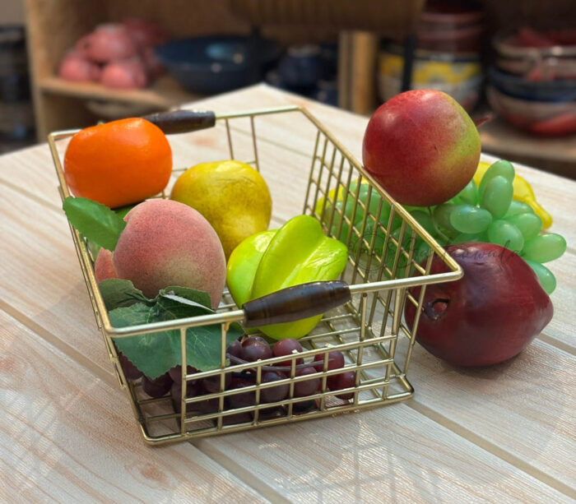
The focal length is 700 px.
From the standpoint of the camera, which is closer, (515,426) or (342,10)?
(515,426)

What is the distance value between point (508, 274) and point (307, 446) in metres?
0.19

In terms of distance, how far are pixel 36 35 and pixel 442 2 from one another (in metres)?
1.14

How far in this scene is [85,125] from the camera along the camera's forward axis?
234 cm

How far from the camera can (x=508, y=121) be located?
1653 mm

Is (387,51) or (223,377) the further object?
(387,51)

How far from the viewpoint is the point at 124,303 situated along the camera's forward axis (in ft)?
1.52

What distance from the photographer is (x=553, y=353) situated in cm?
54

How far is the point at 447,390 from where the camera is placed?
50cm

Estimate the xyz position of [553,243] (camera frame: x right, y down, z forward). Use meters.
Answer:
(0.22, -0.01, 0.56)

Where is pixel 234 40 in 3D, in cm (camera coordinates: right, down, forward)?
(-16, -62, 204)

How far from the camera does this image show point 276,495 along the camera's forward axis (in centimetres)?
41

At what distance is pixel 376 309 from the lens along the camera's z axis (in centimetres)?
60

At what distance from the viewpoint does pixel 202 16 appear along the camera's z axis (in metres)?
2.21

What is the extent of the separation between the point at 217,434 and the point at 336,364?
0.30 ft

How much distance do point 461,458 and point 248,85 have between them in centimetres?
147

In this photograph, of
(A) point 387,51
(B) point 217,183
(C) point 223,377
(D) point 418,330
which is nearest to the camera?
(C) point 223,377

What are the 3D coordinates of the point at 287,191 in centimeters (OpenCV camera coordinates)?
(0, -7, 79)

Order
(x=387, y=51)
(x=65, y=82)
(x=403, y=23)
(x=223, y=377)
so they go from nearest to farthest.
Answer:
(x=223, y=377) < (x=403, y=23) < (x=387, y=51) < (x=65, y=82)

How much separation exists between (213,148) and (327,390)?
499mm

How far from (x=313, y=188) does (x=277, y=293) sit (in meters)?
0.42

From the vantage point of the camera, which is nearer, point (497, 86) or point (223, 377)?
point (223, 377)

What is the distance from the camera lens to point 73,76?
6.66 ft
